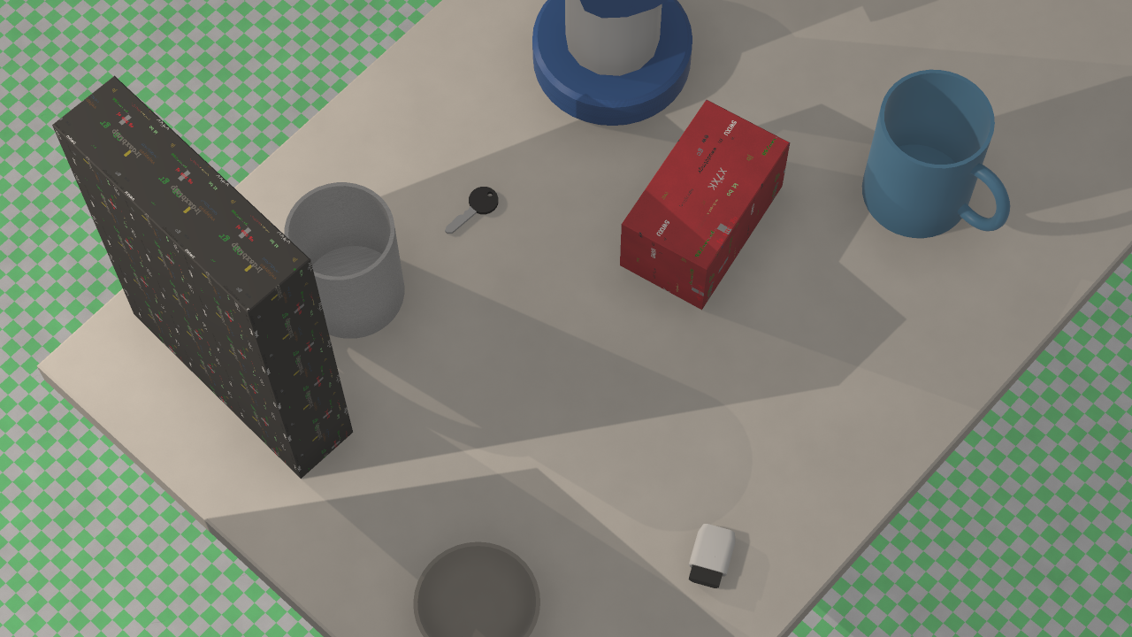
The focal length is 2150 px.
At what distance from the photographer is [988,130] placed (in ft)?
5.096

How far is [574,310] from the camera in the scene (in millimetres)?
1602

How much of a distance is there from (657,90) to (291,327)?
41.8cm

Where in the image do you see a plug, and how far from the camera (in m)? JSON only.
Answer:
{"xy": [711, 555], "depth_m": 1.509}

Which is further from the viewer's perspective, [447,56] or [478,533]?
[447,56]

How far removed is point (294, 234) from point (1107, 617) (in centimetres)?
111.7

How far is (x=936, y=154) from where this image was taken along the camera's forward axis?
5.425ft

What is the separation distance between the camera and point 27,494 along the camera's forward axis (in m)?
2.333

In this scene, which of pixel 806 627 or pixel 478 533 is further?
pixel 806 627

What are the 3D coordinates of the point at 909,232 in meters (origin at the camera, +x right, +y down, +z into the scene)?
(0.259, -0.065, 1.620)

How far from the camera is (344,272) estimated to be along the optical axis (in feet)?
5.290

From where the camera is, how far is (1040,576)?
2289 millimetres

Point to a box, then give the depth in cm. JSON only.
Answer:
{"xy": [209, 274], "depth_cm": 130.5}

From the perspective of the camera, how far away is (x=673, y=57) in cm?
165.5

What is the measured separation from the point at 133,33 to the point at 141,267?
1196 mm

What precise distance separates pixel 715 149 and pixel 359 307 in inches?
11.23

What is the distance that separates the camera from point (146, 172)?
4.381ft

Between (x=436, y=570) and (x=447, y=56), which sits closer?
(x=436, y=570)

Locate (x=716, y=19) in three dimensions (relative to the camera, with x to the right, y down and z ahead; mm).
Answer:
(120, -237, 1712)
